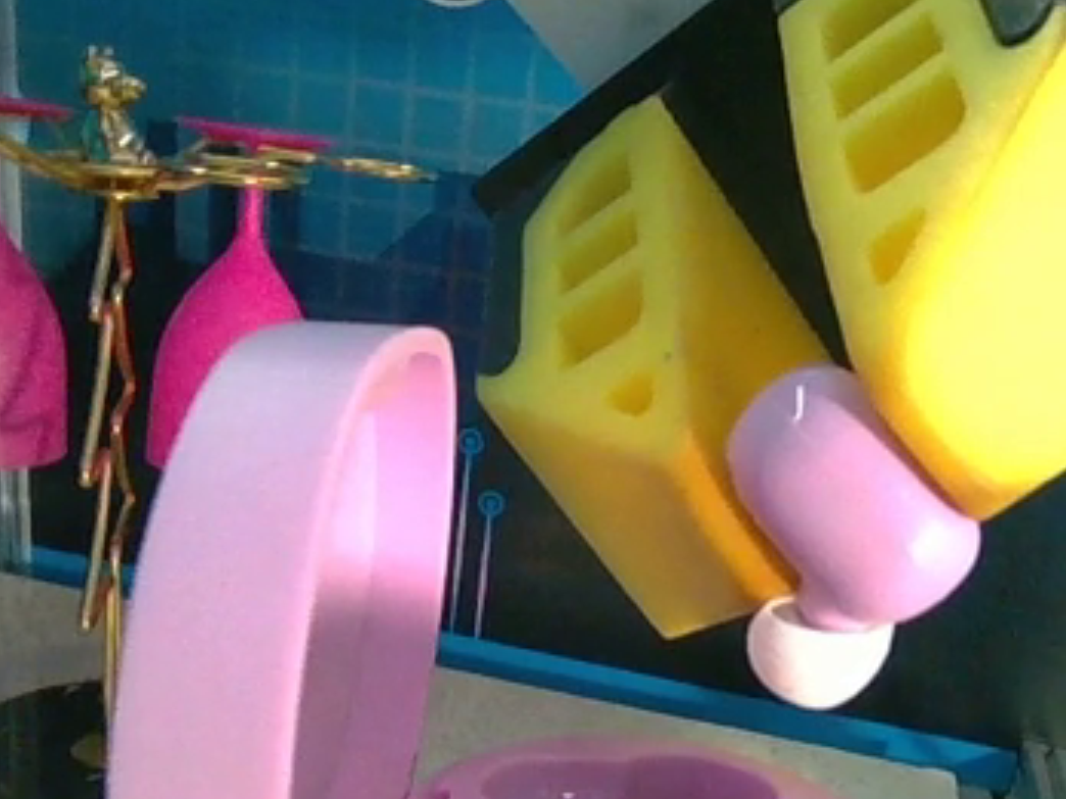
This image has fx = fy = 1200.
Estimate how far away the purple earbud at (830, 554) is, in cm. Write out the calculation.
Real size ≈ 2.0 cm
Edges: (731, 438), (892, 627)
Size in pixels = √((892 − 731)² + (627 − 438)²) = 248 px
Distance = focal length × real size ÷ size in pixels = 1200 × 2.0 ÷ 248 = 9.7 cm
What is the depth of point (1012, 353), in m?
0.089
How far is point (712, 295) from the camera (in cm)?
11.6
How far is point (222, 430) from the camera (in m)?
0.055
